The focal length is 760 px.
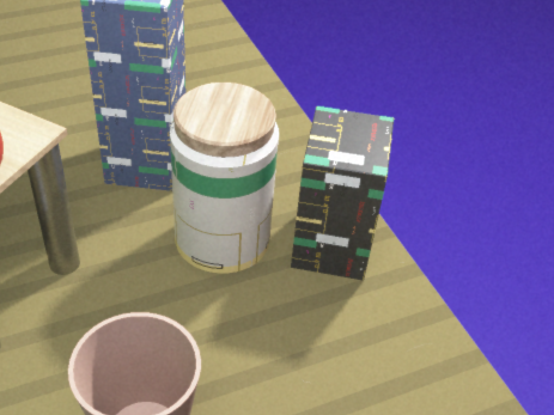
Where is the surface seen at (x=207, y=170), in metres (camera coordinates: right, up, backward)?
(-0.052, 0.028, -0.569)

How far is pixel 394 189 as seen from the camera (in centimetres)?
213.7

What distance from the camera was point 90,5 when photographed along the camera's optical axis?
0.594m

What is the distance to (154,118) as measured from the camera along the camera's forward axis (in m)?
0.667

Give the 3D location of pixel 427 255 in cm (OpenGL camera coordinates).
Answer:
(38.8, -12.3, -196.6)

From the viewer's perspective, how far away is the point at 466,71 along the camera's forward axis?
258.0 cm

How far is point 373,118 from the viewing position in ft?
2.052

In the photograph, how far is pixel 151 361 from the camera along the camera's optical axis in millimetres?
533

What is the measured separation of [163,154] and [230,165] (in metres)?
0.148

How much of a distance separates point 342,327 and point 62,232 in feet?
0.793

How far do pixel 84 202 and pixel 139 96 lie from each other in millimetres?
125

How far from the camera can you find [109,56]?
0.626m

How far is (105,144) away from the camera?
27.27 inches

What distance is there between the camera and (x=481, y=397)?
0.586 m

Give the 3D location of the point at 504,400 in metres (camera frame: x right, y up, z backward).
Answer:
(0.175, -0.148, -0.586)
